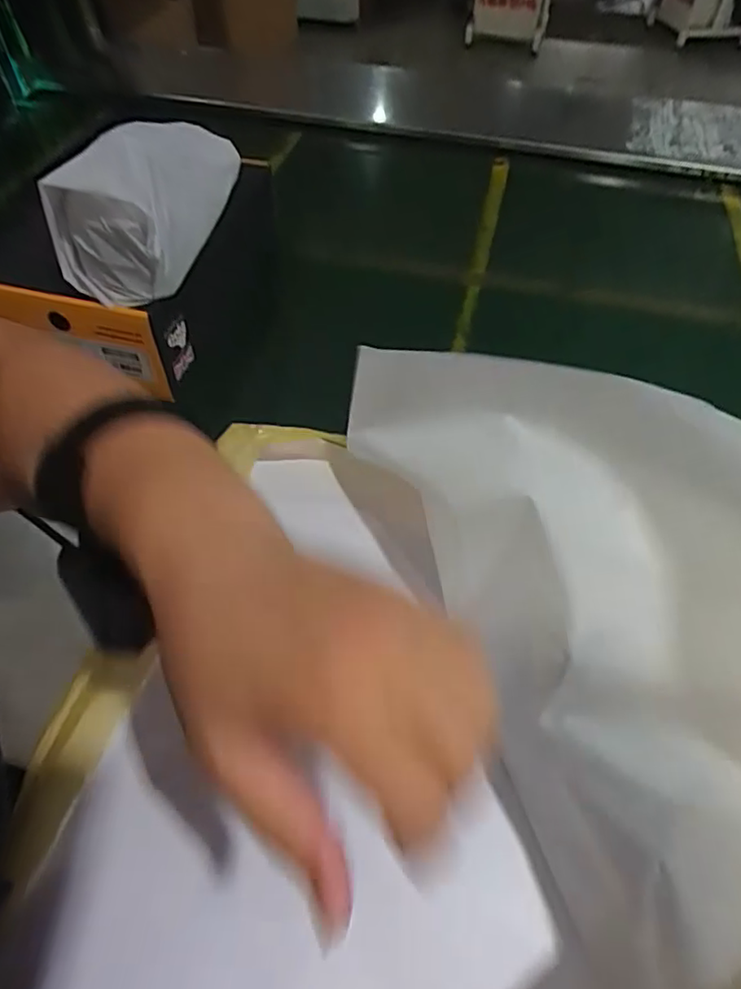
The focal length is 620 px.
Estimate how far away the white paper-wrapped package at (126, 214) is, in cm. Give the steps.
Edges: (37, 183), (235, 183)
Actual size: about 18.7 cm
Size in the image = 235 - 37 = 198 px
Depth = focal length * actual size / size in the image = 620 * 18.7 / 198 = 58.6 cm
